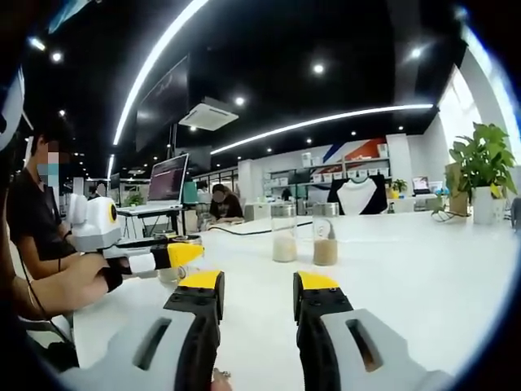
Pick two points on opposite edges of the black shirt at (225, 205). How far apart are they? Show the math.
True size ≈ 27.2 cm
Opposite edges: (225, 197), (226, 217)
Size in pixels = sqrt((226 - 225)^2 + (217 - 197)^2) = 20 px
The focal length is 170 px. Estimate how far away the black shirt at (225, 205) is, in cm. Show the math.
Distance from the camera = focal length * true size / size in pixels = 170 * 27.2 / 20 = 231.2 cm
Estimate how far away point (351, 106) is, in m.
3.233
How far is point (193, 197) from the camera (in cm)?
192.3
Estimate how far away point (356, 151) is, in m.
4.507
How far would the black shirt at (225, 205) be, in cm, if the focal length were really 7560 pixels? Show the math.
Distance from the camera = focal length * true size / size in pixels = 7560 * 27.2 / 20 = 10281.6 cm
